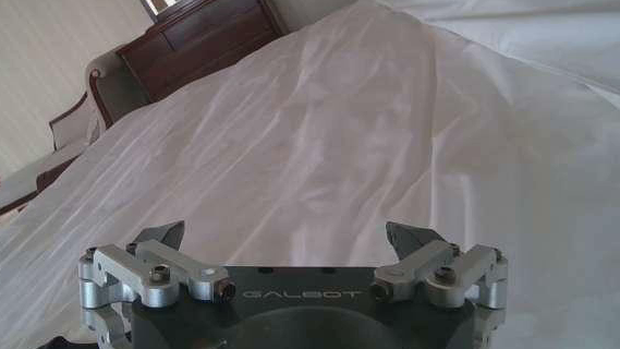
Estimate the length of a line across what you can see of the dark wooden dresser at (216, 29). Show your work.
Real size ≈ 114.0 cm
Endpoints: (135, 78), (267, 0)
Apparent size = sqrt((267 - 135)^2 + (78 - 0)^2) = 153 px
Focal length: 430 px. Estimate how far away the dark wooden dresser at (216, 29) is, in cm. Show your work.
Distance from the camera = focal length * real size / apparent size = 430 * 114.0 / 153 = 320.4 cm
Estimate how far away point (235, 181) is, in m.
0.640
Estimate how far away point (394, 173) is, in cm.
45.0
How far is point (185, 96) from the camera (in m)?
1.424
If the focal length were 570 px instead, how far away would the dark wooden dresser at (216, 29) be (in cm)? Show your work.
Distance from the camera = focal length * real size / apparent size = 570 * 114.0 / 153 = 424.7 cm
